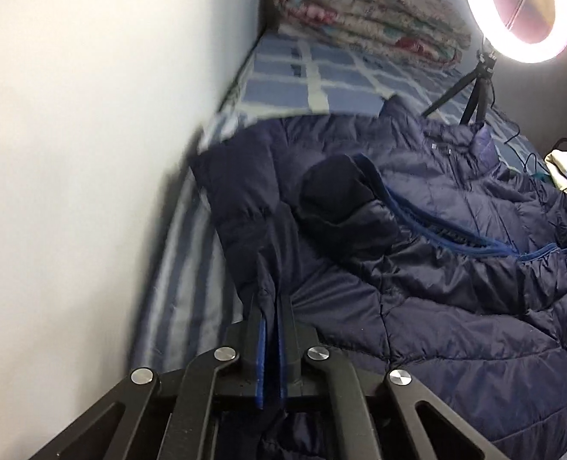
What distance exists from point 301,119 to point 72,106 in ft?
0.799

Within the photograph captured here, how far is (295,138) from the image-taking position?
10.23 inches

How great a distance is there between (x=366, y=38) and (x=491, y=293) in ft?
2.800

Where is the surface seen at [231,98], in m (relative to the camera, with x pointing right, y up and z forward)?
(-0.080, 0.211, 0.379)

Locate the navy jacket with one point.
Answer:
(439, 307)

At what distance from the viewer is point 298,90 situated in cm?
41.0

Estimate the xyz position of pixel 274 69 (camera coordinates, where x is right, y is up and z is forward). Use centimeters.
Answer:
(-1.5, 33.3, 47.5)

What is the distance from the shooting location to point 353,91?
0.437 m

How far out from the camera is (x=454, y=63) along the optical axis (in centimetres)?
69.0

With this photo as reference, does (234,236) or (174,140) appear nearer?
(234,236)

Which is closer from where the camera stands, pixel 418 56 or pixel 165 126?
pixel 165 126

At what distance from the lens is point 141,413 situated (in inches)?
1.82

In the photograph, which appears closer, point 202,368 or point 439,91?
point 202,368

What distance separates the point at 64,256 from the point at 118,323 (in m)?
0.075

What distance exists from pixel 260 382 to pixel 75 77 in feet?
0.475

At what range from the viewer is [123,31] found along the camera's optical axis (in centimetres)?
9.9

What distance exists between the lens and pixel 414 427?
0.140 feet

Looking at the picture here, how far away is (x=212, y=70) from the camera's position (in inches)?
11.75
